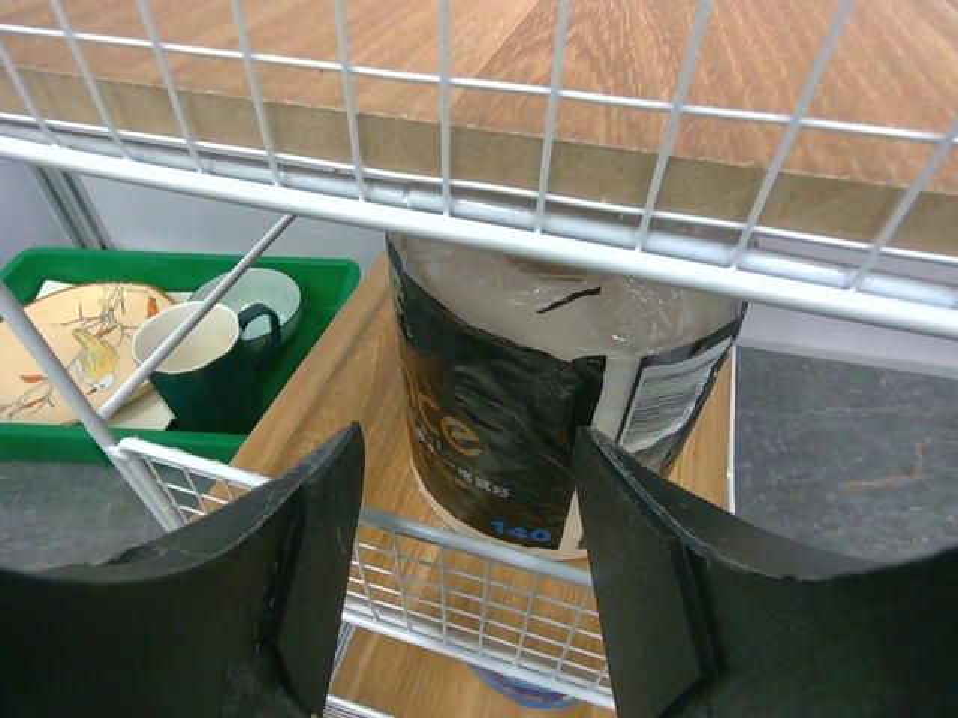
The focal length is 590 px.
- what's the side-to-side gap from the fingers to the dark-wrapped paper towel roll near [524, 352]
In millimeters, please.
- 13 millimeters right
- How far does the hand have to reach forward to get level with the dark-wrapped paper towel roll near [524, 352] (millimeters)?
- 5 millimeters
